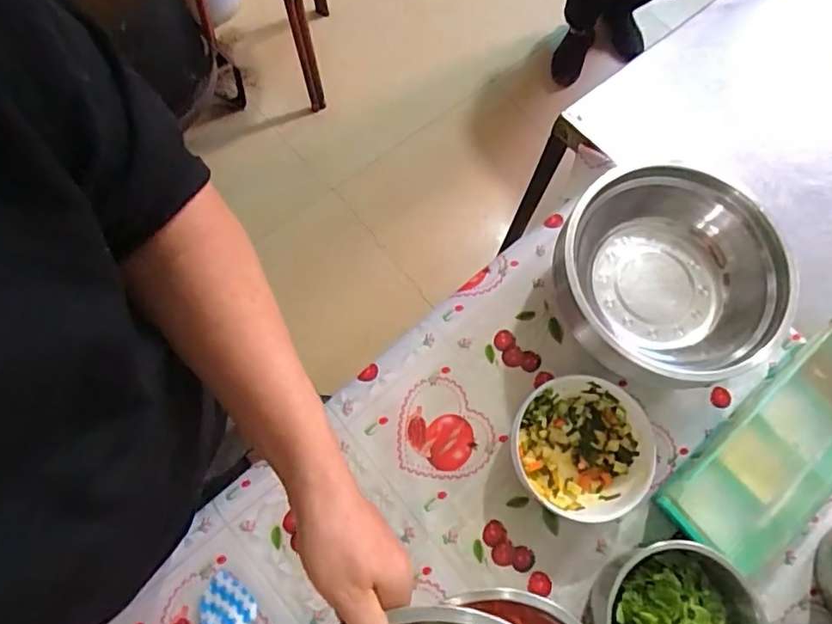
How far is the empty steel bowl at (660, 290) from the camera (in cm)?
62.7
